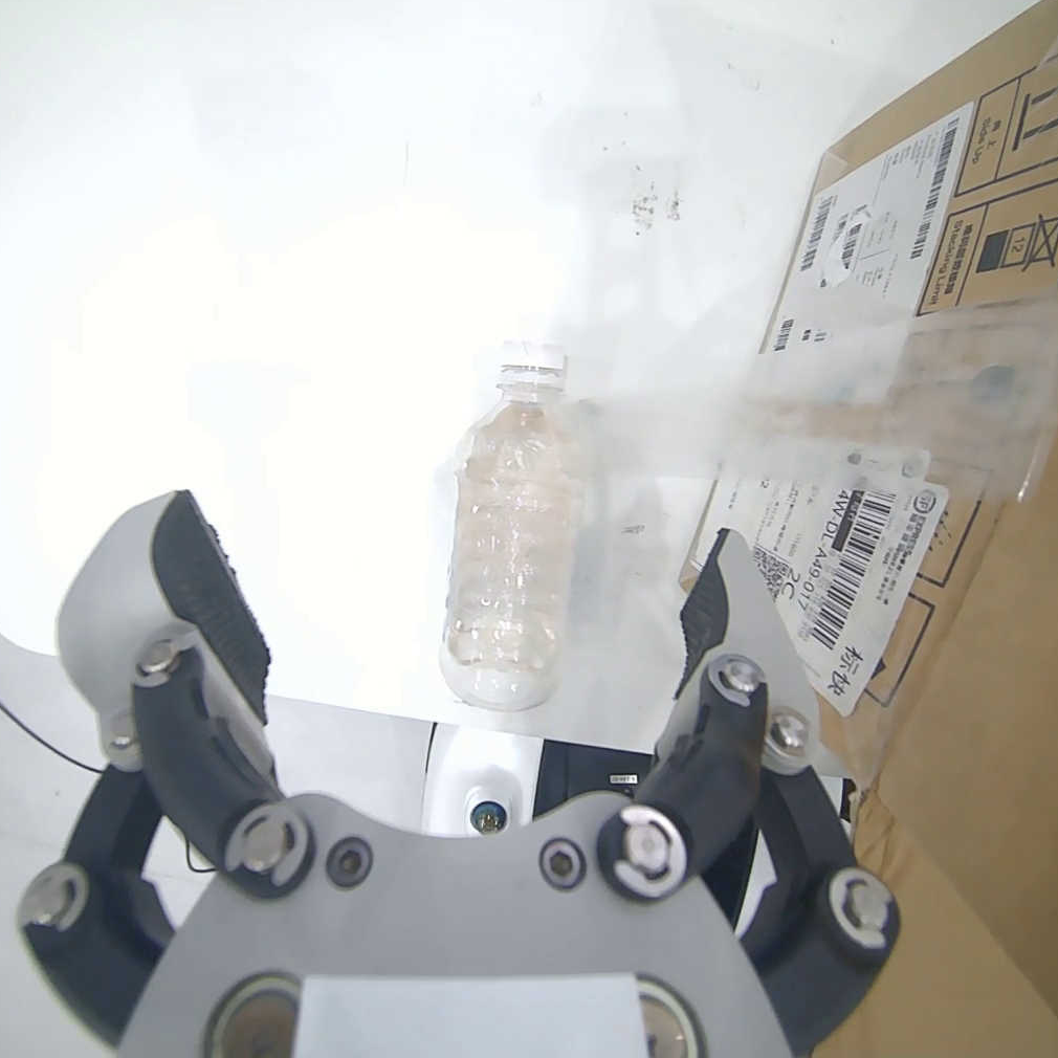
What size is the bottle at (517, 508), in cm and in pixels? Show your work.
Actual size ≈ 19.1 cm
Endpoints: (498, 710), (534, 344)
Size in the image = √((534 − 498)² + (710 − 344)²) = 368 px
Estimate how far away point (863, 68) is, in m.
0.218
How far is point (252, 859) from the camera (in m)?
0.057
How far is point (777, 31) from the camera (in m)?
0.218
